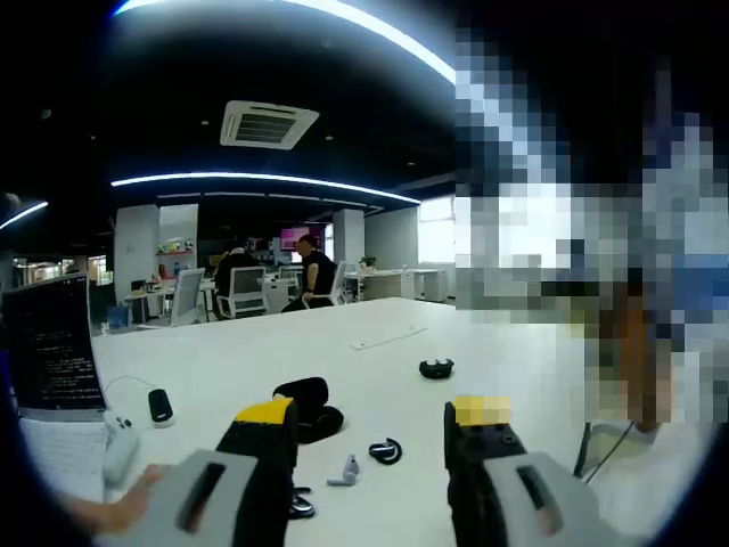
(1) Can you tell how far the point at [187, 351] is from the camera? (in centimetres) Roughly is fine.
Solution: about 57 centimetres
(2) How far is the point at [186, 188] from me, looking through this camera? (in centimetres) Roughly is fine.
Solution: about 341 centimetres
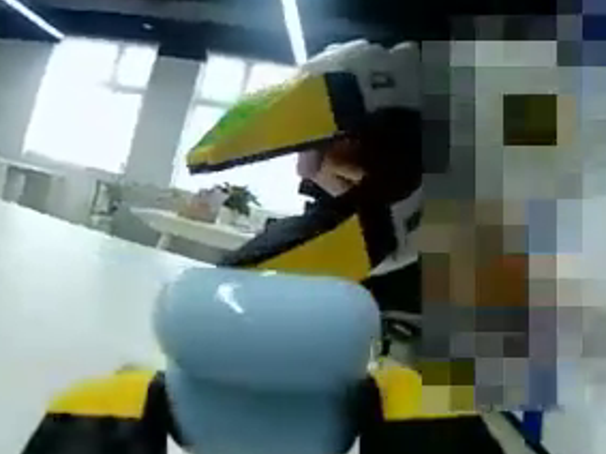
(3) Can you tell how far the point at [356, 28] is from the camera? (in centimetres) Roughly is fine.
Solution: about 373 centimetres
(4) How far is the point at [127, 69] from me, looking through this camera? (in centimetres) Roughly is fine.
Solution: about 466 centimetres
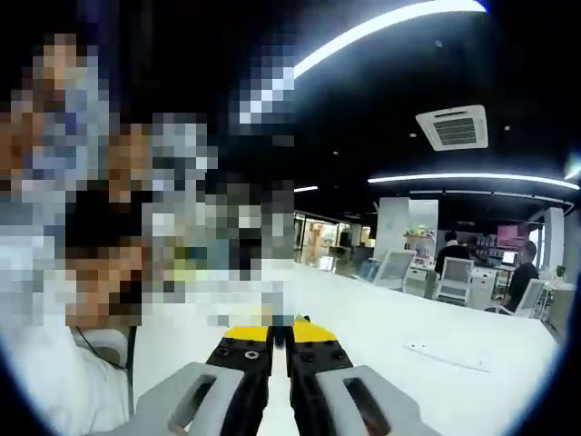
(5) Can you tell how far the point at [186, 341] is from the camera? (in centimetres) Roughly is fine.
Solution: about 32 centimetres
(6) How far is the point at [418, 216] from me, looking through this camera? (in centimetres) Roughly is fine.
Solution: about 323 centimetres
